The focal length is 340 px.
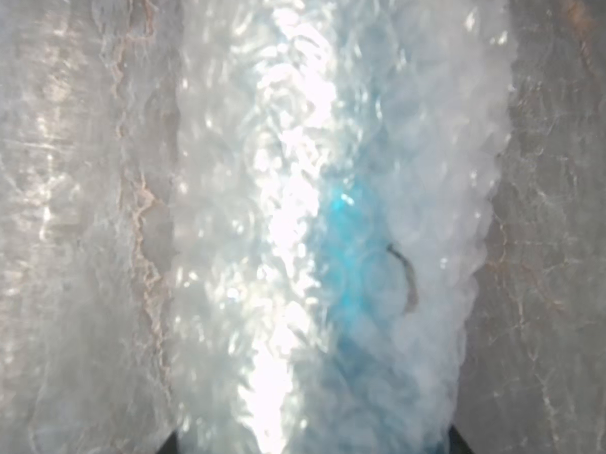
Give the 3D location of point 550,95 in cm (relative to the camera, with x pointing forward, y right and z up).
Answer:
(15.1, 10.9, 5.4)

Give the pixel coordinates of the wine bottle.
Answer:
[350,268]

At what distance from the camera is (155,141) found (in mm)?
114

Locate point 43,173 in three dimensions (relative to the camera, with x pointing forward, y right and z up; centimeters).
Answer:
(10.6, -8.0, 1.5)

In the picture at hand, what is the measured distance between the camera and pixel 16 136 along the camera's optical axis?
0.345 feet

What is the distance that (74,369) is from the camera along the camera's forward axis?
0.352 feet

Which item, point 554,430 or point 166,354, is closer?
point 166,354

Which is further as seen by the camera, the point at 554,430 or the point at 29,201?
the point at 554,430

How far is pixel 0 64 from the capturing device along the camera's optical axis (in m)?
0.105

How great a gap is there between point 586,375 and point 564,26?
14.7cm

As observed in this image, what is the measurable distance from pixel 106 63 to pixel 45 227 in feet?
0.171

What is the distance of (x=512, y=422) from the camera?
14.3 centimetres

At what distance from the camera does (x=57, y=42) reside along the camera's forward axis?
0.108m

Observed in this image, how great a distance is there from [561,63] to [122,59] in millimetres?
180

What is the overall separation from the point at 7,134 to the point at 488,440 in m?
0.201

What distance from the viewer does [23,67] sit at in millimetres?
106

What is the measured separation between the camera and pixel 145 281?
11.2 centimetres
